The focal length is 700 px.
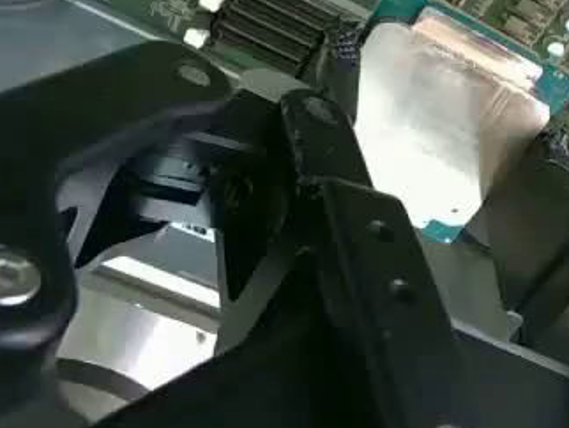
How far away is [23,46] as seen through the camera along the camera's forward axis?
0.297 meters

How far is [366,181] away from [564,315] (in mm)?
41

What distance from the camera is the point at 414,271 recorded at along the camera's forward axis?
83mm

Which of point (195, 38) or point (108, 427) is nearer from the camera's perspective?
point (108, 427)

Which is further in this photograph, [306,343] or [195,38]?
[195,38]

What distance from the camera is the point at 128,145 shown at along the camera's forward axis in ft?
0.297

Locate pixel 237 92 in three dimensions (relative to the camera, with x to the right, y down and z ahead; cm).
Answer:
(-0.7, -2.0, 11.6)

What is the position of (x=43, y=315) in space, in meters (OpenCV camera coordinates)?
(-0.020, 0.008, 0.064)

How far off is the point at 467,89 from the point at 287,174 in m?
0.055

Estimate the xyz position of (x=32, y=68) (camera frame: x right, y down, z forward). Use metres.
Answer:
(-0.099, -0.058, 0.291)

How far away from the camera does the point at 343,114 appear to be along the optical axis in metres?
0.116

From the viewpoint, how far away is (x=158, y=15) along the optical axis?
0.339 m

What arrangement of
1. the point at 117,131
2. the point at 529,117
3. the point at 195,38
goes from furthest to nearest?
the point at 195,38
the point at 529,117
the point at 117,131

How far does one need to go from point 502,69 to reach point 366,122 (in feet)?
0.098

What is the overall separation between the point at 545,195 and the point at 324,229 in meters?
0.064

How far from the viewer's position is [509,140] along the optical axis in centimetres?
14.3

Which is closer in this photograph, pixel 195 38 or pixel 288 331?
pixel 288 331

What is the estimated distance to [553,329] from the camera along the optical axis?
0.111 m

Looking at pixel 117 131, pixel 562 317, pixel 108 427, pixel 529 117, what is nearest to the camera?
pixel 108 427

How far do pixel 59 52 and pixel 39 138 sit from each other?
9.42 inches

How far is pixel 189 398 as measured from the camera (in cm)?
6.6

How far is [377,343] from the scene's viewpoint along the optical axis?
0.230ft

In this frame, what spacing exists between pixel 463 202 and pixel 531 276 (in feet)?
0.106
